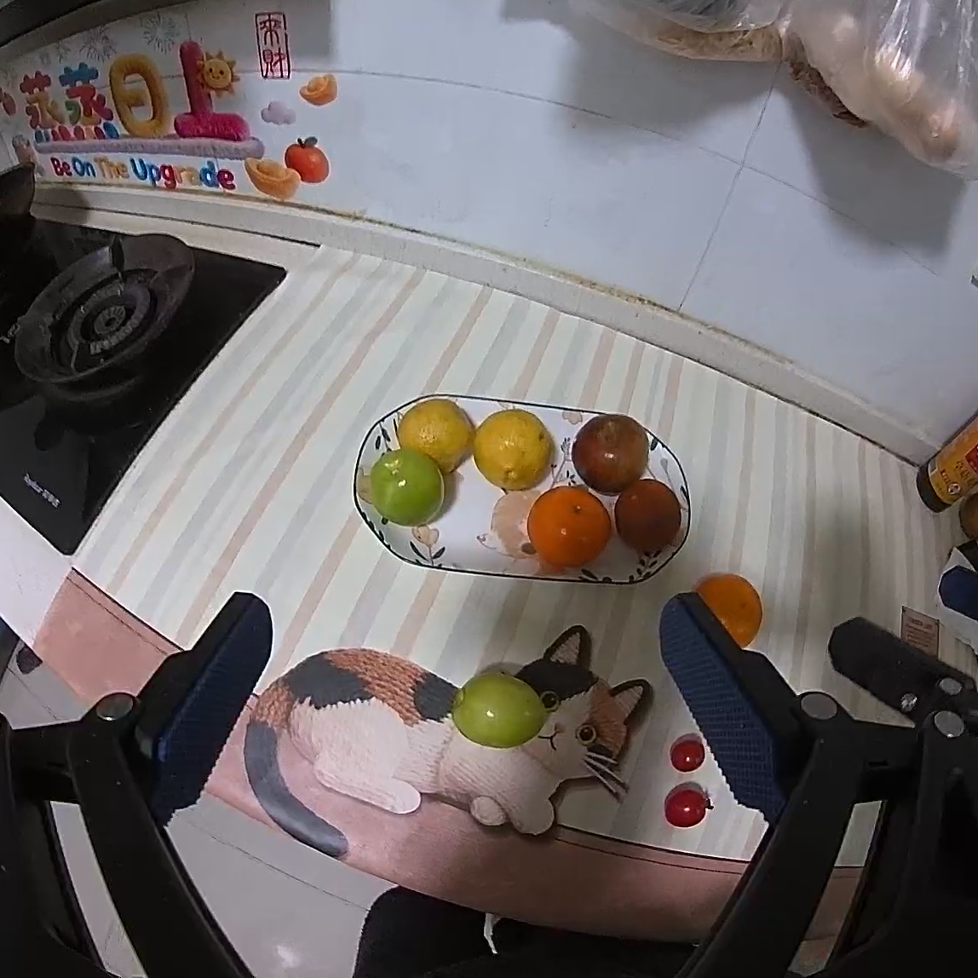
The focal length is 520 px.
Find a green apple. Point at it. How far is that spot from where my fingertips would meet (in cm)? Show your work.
Where the fingertips would meet: pixel (461, 585), depth ~ 13.1 cm
Green apple: pixel (405, 480), depth ~ 36.8 cm
Forward = object depth - fingertip depth = 36.8 - 13.1 = 23.7 cm
Right of the fingertips ~ -4.0 cm
Down from the fingertips ~ -1.3 cm
Straight-line distance = sqrt(forward**2 + right**2 + down**2) = sqrt(23.7**2 + (-4.0)**2 + (-1.3)**2) = 24.1 cm
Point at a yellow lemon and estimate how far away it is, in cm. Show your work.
Location: (513, 449)
Opposite edges: (513, 409), (513, 490)
Size in the image = 490 - 409 = 81 px
Physical size ~ 6.2 cm
Depth = focal length * physical size / size in the image = 520 * 6.2 / 81 = 39.8 cm
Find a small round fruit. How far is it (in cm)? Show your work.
Location: (612, 441)
Opposite edges: (609, 414), (609, 493)
Size in the image = 493 - 414 = 79 px
Physical size ~ 6.3 cm
Depth = focal length * physical size / size in the image = 520 * 6.3 / 79 = 41.5 cm
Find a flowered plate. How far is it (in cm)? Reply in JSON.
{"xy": [475, 533], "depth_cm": 41.0}
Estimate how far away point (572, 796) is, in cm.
31.0
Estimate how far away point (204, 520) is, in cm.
40.6
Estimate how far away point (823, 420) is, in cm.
50.9
